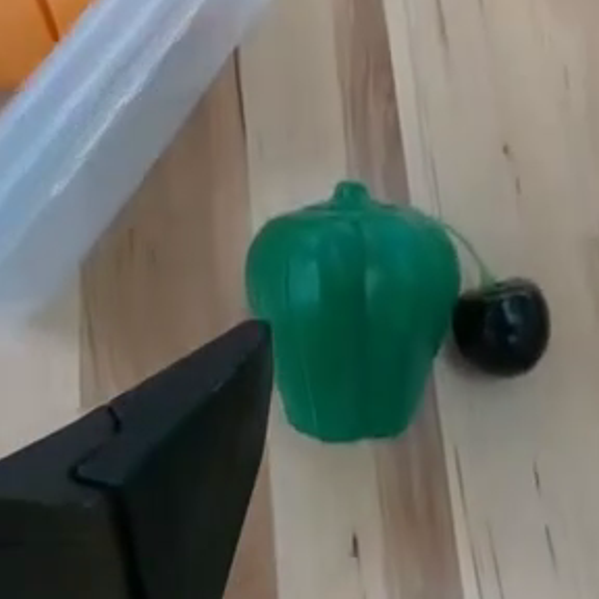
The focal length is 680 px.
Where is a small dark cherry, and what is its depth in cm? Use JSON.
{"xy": [500, 327], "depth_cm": 16.7}
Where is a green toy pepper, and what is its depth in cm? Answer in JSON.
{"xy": [352, 335], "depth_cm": 14.1}
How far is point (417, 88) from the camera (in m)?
0.204
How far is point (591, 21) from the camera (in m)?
0.221
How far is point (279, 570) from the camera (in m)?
0.163
